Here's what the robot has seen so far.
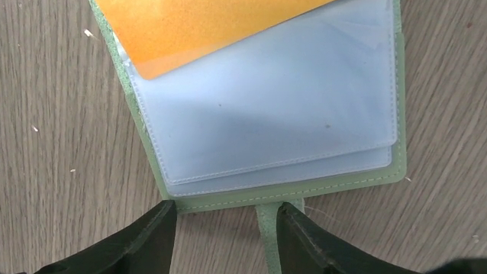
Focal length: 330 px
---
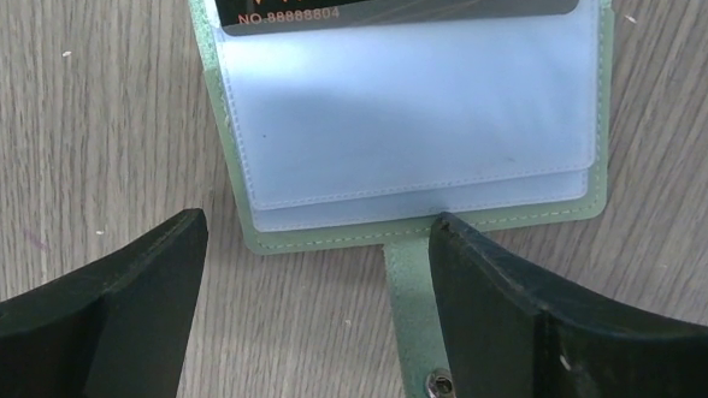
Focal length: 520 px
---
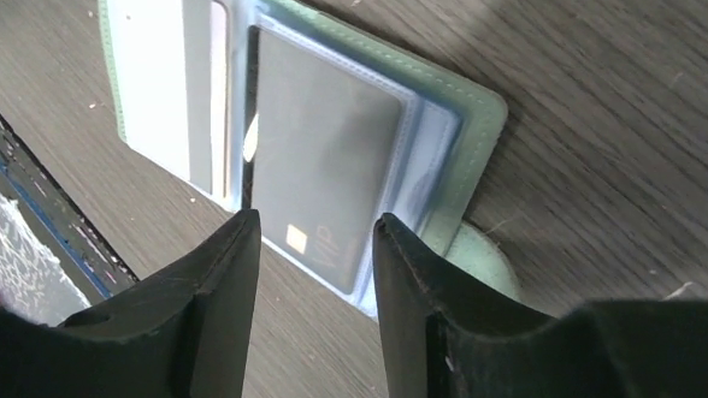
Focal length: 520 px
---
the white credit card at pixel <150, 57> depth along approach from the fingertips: 69 millimeters
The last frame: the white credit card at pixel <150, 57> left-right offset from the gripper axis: Left: 60 millimeters
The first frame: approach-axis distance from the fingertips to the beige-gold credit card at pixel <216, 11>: 25 millimeters
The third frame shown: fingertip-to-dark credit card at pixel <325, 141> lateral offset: Right: 4 millimeters
